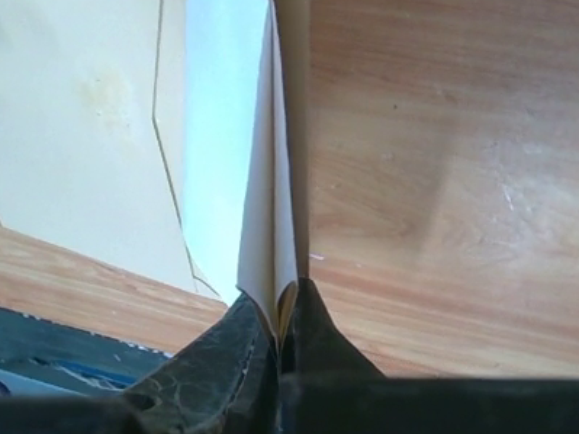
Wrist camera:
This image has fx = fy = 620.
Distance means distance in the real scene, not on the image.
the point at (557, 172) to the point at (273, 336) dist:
0.095 m
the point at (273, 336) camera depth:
0.105 m
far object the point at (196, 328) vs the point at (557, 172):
the point at (196, 328)
